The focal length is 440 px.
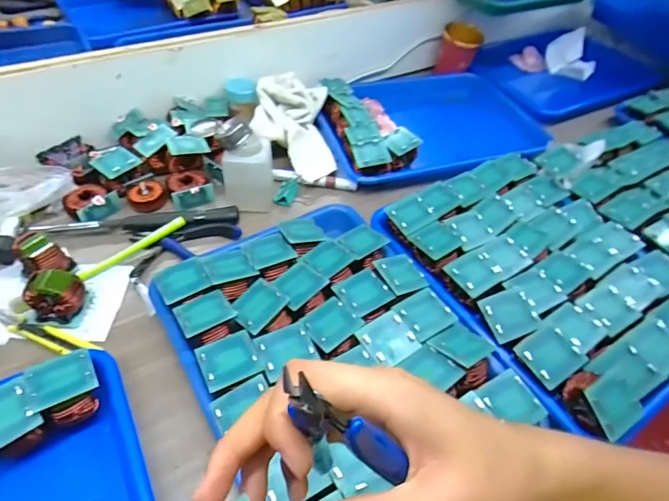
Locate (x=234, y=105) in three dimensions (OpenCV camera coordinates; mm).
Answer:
(-152, -219, 663)

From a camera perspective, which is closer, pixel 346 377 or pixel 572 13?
pixel 346 377

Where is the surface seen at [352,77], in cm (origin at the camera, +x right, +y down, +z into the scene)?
(3.2, -31.2, 79.1)

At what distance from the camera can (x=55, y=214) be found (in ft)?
1.80

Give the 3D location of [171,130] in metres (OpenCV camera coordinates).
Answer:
(-0.217, -0.160, 0.583)

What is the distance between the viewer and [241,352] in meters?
0.38

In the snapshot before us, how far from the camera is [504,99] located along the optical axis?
773 millimetres

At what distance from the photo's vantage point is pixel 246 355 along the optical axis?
1.238 feet

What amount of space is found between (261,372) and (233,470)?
203mm

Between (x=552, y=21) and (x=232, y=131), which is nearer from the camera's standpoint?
(x=232, y=131)

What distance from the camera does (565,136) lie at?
0.84 m

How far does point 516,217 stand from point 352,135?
0.25m

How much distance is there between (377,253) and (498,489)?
13.12 inches

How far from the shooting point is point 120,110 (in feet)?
1.97

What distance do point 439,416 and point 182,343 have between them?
0.30 m

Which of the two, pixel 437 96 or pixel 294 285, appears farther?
pixel 437 96

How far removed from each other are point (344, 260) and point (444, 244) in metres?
0.11

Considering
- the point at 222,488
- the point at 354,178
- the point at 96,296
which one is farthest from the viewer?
the point at 354,178

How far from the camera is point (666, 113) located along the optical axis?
2.515 feet

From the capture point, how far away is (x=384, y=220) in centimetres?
52.8

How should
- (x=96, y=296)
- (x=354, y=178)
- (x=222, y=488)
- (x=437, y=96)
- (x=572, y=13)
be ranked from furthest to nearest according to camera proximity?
(x=572, y=13)
(x=437, y=96)
(x=354, y=178)
(x=96, y=296)
(x=222, y=488)

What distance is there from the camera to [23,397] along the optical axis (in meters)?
0.34

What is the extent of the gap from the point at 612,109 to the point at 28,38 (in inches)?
41.66
